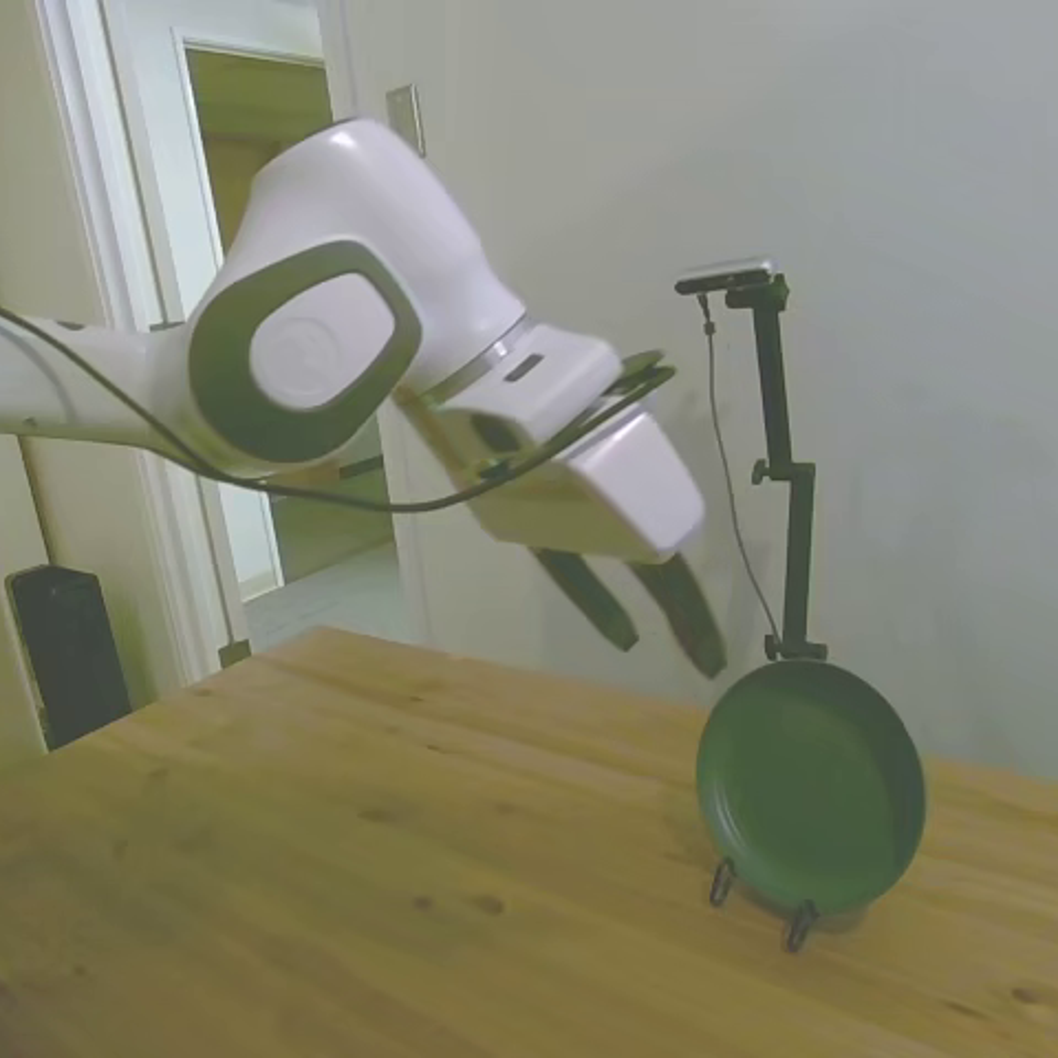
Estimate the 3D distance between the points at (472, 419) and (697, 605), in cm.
16.1
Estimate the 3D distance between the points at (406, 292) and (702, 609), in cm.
23.0
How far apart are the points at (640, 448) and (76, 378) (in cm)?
29.2
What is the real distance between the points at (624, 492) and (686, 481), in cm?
3.3
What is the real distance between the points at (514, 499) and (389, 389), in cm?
12.7
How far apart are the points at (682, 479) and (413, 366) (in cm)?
14.0
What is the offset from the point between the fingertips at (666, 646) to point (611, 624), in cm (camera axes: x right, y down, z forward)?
-2.7, -1.0, 3.2
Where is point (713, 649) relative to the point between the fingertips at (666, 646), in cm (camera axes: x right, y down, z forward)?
1.4, -0.5, -4.7
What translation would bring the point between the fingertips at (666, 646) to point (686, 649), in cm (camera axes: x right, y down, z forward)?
-0.2, -0.6, -5.1
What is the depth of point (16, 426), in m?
0.443
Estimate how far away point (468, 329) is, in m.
0.426
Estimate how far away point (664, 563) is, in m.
0.451
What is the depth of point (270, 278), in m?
0.379
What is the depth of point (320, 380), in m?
0.382
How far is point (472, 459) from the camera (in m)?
0.445
